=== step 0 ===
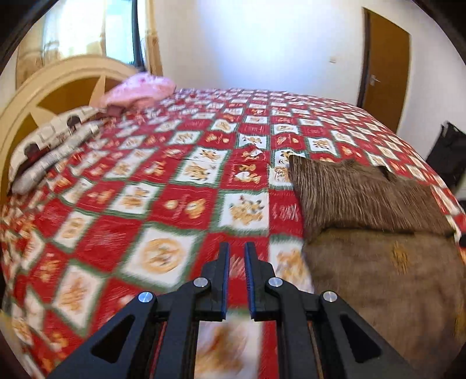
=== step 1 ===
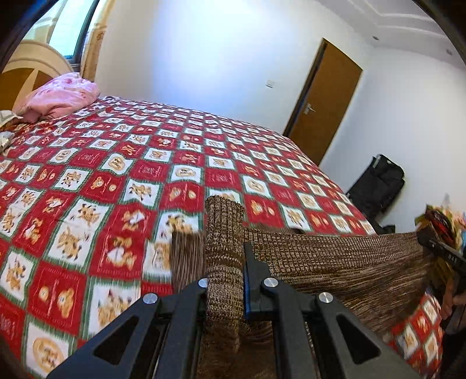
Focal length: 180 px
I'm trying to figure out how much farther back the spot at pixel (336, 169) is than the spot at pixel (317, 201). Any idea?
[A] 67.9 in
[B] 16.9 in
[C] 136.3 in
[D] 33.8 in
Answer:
A
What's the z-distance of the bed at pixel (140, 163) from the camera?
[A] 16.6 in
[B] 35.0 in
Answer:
A
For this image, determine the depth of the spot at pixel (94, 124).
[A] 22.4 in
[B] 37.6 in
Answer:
A
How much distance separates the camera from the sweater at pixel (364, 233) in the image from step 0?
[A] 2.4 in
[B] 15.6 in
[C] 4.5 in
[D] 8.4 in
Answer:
D
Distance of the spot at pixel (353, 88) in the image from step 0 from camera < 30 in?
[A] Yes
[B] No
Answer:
B
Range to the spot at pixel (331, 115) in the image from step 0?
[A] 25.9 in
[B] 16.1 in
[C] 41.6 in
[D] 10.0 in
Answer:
A
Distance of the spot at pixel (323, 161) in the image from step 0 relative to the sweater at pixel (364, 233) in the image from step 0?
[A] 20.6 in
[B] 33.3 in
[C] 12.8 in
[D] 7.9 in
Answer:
D
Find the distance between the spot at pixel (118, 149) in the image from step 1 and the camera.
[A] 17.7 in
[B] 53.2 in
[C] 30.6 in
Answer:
A
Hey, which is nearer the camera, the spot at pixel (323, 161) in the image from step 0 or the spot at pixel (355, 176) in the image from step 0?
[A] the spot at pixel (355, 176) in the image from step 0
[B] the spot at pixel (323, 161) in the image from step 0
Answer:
A
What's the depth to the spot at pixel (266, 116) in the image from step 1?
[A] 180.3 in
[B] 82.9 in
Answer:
B
